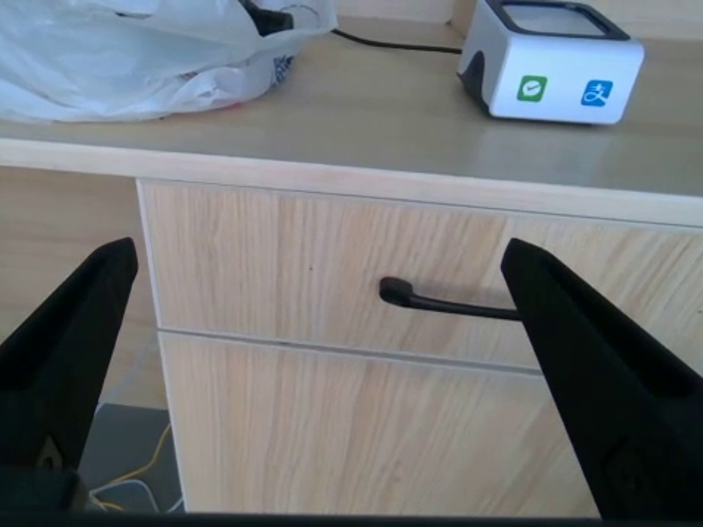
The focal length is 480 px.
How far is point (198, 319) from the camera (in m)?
0.379
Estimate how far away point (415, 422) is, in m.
0.425
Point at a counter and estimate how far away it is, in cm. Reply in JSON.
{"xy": [303, 147], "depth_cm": 29.1}
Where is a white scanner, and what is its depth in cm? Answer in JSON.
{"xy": [552, 66], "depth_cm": 32.0}
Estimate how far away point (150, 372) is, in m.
1.099
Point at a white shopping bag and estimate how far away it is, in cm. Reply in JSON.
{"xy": [97, 66], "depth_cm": 28.1}
